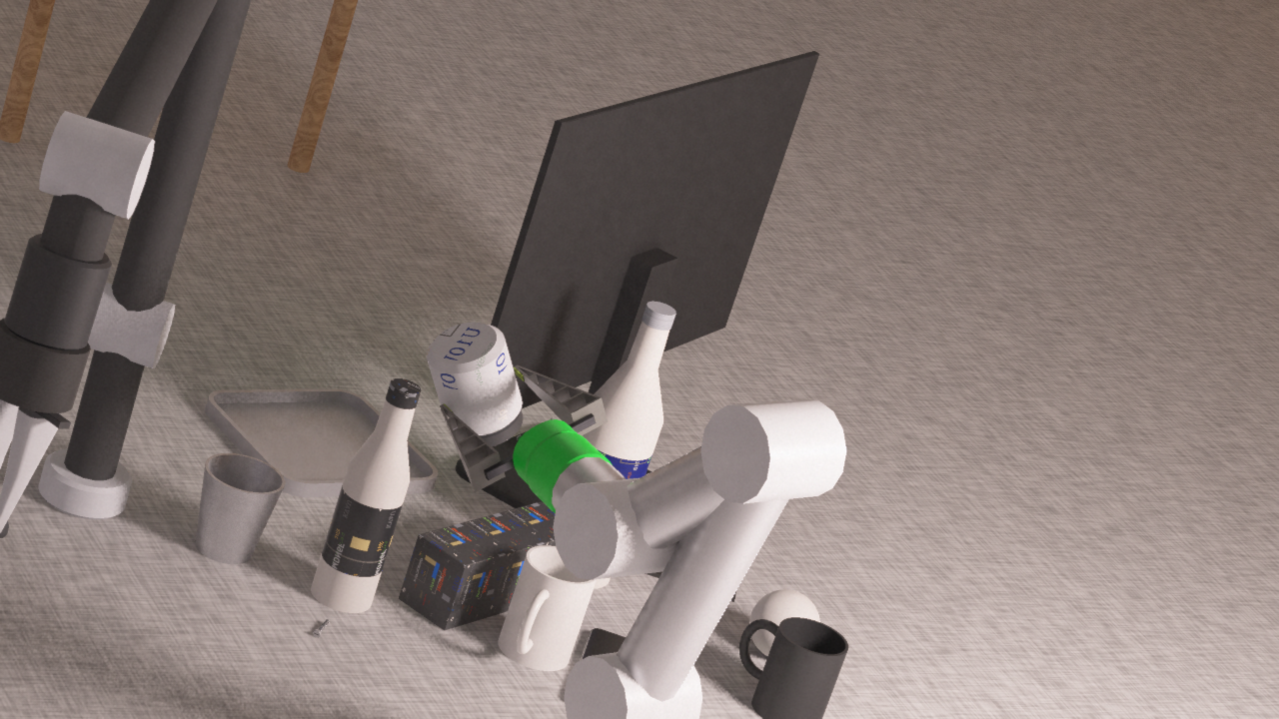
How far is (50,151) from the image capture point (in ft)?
8.655

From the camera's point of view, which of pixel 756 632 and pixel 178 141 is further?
pixel 756 632

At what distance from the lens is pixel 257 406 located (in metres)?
3.644

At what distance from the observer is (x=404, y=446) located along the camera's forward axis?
3256mm

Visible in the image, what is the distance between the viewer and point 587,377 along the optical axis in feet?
11.897

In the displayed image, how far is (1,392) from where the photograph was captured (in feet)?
8.811

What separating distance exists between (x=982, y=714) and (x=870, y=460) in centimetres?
56.5

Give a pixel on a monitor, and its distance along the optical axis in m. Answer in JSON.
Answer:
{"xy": [641, 227], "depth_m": 3.571}

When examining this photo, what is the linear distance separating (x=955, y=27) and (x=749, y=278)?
1.483m

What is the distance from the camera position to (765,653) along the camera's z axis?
136.54 inches

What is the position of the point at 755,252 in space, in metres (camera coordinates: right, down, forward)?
(0.152, -0.140, 4.532)

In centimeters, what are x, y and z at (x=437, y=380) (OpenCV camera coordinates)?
(-18.2, 1.9, 311.2)

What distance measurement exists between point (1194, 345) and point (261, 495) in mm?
1828

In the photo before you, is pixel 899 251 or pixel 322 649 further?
pixel 899 251

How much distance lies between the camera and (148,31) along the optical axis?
9.181 ft

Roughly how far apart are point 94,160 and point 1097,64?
3448 mm

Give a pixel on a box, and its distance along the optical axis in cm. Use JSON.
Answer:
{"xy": [474, 565], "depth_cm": 331.2}

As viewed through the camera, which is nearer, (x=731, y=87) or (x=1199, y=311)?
(x=731, y=87)

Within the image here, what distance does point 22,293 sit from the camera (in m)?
2.675
